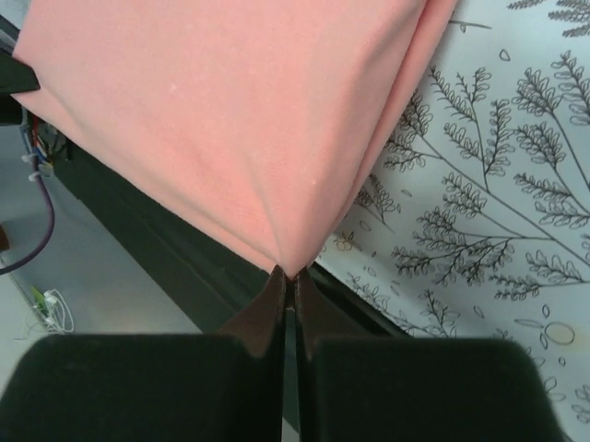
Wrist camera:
The estimated depth of the surface at (359, 220) from the camera is 0.175 metres.
The estimated depth of the surface at (47, 110) from the camera is 0.225 metres.
The surface at (69, 160) sits 0.382 metres from the camera.
Along the camera's viewing axis, the surface at (149, 412) is 0.030 metres out.
Comparing how far the surface at (85, 85) and the surface at (505, 105) are from the camera, the farther is the surface at (85, 85).
